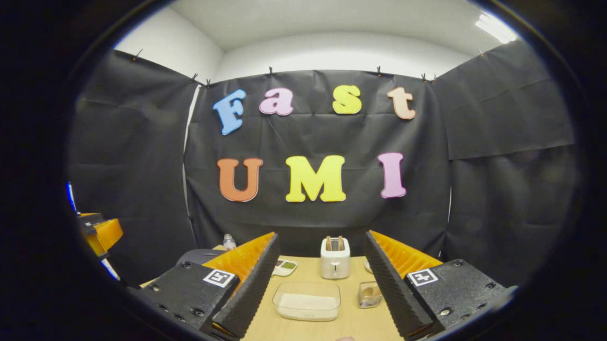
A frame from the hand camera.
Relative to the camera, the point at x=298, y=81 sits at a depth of 113.2 centimetres.
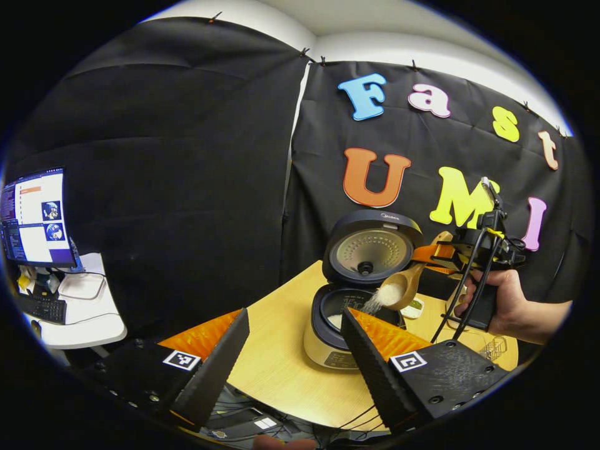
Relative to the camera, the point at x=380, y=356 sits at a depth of 7.4 centimetres.
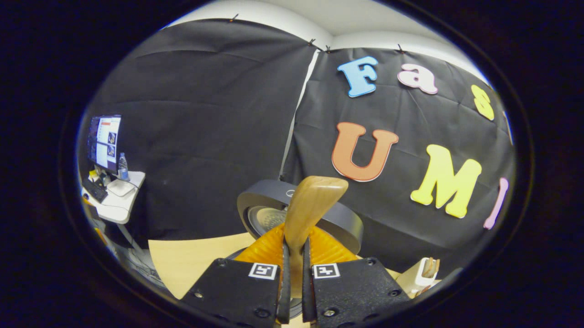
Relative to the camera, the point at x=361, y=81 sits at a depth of 63.1 centimetres.
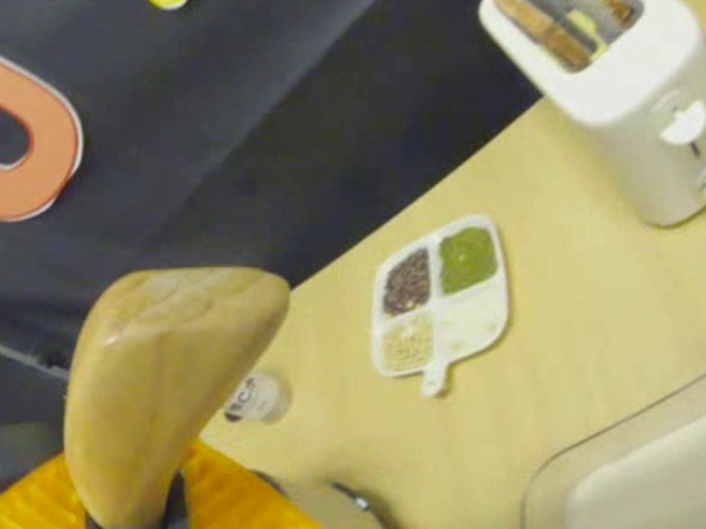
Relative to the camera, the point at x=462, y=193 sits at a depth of 63.4 centimetres.
